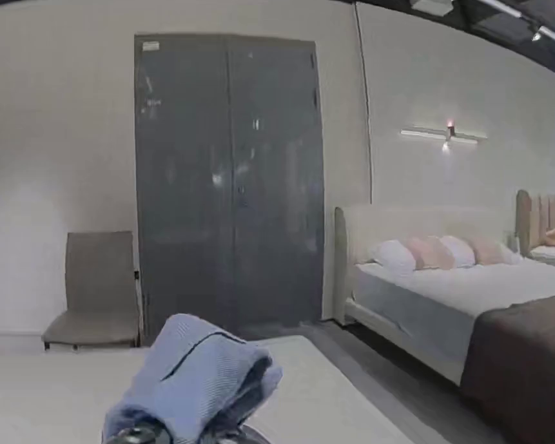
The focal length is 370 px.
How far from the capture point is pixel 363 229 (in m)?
2.829

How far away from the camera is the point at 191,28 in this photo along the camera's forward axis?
257.8cm

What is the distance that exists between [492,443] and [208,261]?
2.176 m

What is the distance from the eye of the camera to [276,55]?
2794mm

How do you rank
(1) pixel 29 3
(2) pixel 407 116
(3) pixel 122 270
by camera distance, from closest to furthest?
(3) pixel 122 270 < (1) pixel 29 3 < (2) pixel 407 116

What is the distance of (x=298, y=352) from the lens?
1.122 m

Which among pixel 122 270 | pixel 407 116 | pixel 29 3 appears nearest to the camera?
pixel 122 270

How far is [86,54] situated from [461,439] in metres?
3.293

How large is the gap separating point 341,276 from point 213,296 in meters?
1.021

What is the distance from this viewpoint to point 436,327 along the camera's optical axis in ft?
5.938

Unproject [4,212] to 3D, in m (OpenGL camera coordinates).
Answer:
(-1.985, 0.112, -2.176)

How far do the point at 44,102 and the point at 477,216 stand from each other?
3822 mm

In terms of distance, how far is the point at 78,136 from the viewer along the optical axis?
235.3cm

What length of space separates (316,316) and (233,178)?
1.324 metres

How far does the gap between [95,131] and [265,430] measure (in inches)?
95.03

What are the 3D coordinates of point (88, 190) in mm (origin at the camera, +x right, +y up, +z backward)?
(-1345, 250, -2392)

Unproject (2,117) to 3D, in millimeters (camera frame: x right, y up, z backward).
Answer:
(-2007, 852, -2149)

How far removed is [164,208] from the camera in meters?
2.580

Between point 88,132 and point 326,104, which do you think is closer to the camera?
point 88,132

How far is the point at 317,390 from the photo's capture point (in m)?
0.871

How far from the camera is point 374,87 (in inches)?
119.87

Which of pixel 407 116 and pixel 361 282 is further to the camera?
pixel 407 116

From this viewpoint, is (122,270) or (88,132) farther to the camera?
(88,132)
